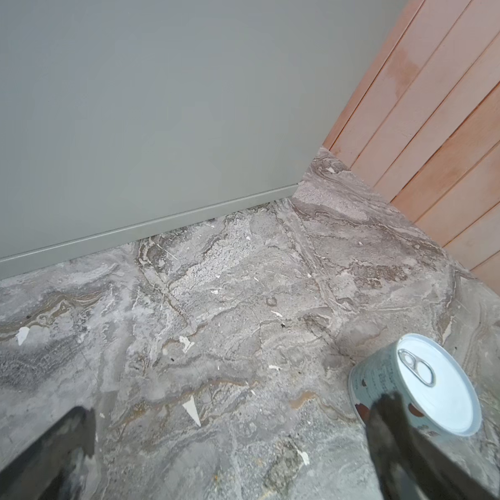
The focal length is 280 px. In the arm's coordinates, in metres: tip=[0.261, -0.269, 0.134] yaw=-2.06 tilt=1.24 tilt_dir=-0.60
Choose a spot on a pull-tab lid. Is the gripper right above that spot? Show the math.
Pull-tab lid: pixel (436, 381)
Spot straight below the gripper: (164, 479)
Gap right in the image ≈ 0.204 m
Gap up in the image ≈ 0.060 m
Image right, in the arm's axes = (cos(yaw), sin(yaw)) = (cos(-2.06), sin(-2.06)) = (-0.470, -0.883)
Image up, in the arm's axes = (-sin(yaw), cos(yaw)) = (0.883, -0.470)
Move = gap right · image right + gap up · image up = 0.204 · (-0.470, -0.883) + 0.060 · (0.883, -0.470) = (-0.043, -0.208) m
New position = tip + move = (0.261, -0.269) + (-0.043, -0.208) = (0.218, -0.477) m
Length of the move = √((-0.043)² + (-0.208)²) = 0.212 m
Lined up (within 0.02 m)? 0.212 ≥ 0.02, so no
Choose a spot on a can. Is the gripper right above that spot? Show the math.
Can: pixel (414, 368)
Spot straight below the gripper: (164, 479)
Gap right in the image ≈ 0.184 m
Gap up in the image ≈ 0.066 m
Image right, in the arm's axes = (cos(yaw), sin(yaw)) = (cos(-2.06), sin(-2.06)) = (-0.470, -0.883)
Image up, in the arm's axes = (-sin(yaw), cos(yaw)) = (0.883, -0.470)
Move = gap right · image right + gap up · image up = 0.184 · (-0.470, -0.883) + 0.066 · (0.883, -0.470) = (-0.028, -0.193) m
New position = tip + move = (0.261, -0.269) + (-0.028, -0.193) = (0.233, -0.462) m
Length of the move = √((-0.028)² + (-0.193)²) = 0.195 m
Lined up (within 0.02 m)? 0.195 ≥ 0.02, so no
